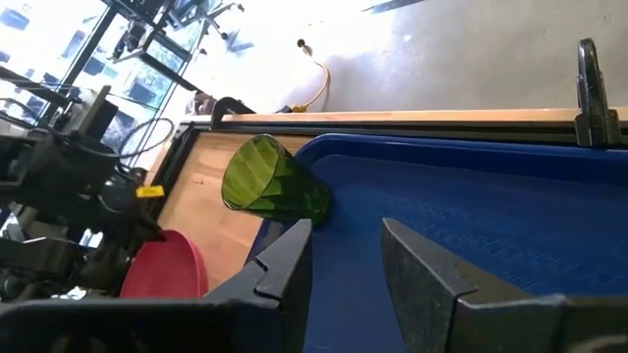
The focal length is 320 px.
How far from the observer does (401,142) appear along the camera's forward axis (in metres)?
0.35

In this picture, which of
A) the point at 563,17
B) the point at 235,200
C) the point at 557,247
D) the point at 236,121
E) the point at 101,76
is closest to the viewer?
the point at 557,247

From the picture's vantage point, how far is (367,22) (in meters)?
1.98

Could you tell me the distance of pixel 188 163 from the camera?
71.6 cm

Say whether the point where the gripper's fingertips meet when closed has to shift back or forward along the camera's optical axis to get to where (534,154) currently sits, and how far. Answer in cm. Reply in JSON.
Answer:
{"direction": "forward", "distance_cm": 15.5}

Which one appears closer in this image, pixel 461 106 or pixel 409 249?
pixel 409 249

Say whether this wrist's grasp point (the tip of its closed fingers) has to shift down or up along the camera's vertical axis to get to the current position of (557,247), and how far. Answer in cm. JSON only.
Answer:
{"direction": "down", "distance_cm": 3.7}

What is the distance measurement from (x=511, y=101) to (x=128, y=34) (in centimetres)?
249.1

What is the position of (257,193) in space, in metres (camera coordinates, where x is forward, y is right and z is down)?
(0.381, -0.075, 0.020)

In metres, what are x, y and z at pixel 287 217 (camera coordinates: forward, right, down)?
(0.370, -0.038, 0.047)

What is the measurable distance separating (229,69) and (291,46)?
2.830 feet

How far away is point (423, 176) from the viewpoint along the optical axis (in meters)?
0.34

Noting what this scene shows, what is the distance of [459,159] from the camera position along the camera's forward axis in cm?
31.3

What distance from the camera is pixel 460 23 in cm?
152.0

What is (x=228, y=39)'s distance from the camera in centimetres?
334.4

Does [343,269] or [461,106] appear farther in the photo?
[461,106]

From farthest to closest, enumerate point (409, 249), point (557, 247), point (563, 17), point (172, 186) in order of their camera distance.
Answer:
point (563, 17) > point (172, 186) > point (557, 247) > point (409, 249)

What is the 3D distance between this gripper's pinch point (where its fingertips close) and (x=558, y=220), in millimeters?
232

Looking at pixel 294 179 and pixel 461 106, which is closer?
pixel 294 179

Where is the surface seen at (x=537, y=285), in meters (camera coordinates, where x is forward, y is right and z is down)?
(0.245, 0.169, 0.085)

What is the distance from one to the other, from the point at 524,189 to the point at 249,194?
0.917ft

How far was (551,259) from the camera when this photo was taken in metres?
0.25

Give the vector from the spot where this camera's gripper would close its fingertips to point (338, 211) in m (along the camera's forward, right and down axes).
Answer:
(0.287, 0.011, 0.025)

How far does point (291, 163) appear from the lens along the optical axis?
1.154 feet

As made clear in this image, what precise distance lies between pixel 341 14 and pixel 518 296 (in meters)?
2.43

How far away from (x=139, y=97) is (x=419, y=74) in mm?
2968

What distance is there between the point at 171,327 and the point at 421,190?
1.071 feet
